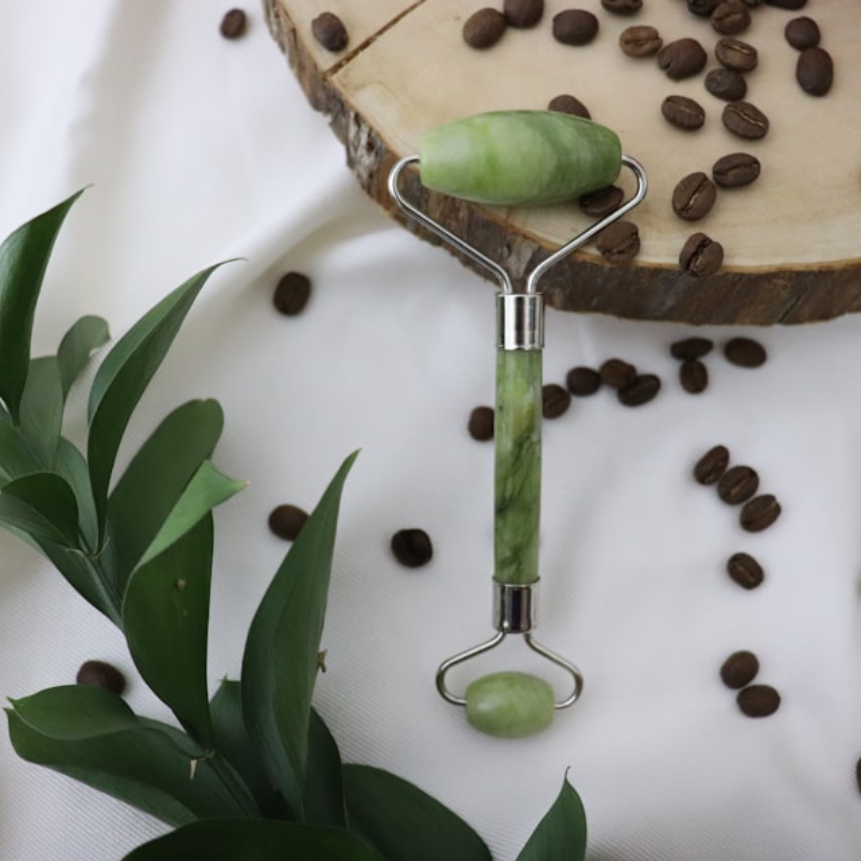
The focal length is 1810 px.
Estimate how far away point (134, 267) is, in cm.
48.1
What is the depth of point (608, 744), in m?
0.443
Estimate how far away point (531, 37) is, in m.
0.446
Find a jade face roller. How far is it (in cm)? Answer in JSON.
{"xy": [518, 418], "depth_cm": 42.0}
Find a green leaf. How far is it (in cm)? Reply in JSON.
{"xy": [291, 650], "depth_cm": 37.6}
